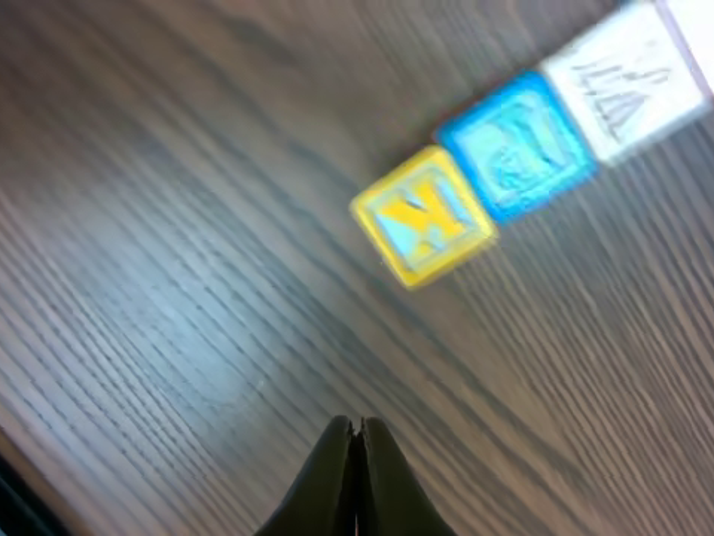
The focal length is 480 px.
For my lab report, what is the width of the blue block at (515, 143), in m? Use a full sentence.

The true width of the blue block at (515, 143) is 0.029 m.

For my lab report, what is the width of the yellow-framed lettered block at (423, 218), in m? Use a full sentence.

The true width of the yellow-framed lettered block at (423, 218) is 0.030 m.

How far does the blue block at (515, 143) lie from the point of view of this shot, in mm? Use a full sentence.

The blue block at (515, 143) appears at a camera distance of 124 mm.

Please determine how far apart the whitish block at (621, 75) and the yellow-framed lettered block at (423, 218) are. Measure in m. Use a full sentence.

The 3D distance between the whitish block at (621, 75) and the yellow-framed lettered block at (423, 218) comes to 0.060 m.

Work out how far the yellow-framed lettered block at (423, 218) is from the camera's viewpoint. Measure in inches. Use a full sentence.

The camera is separated from the yellow-framed lettered block at (423, 218) by 5.2 in.

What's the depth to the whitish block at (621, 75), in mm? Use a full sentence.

The range from the camera to the whitish block at (621, 75) is 118 mm.

